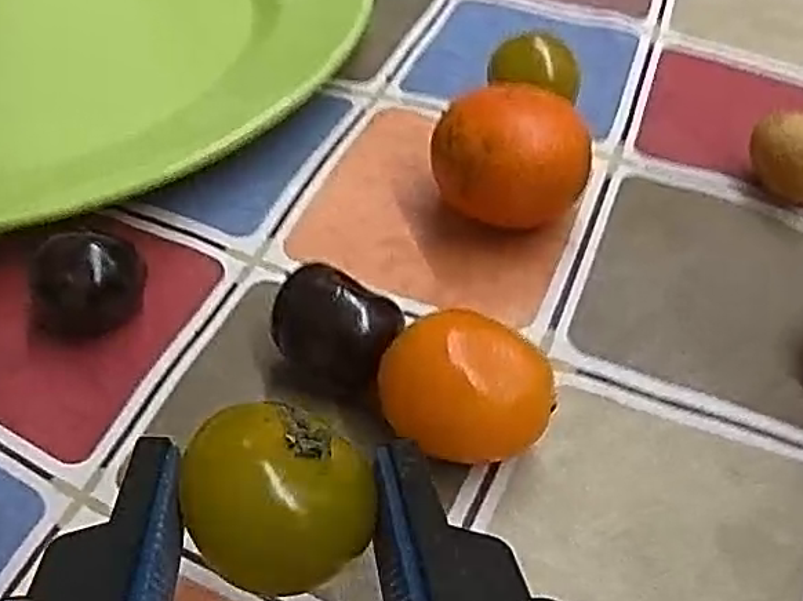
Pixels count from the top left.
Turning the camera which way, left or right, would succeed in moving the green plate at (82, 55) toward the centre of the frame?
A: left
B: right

A

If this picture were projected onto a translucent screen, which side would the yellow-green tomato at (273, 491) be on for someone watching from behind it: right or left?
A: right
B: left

A

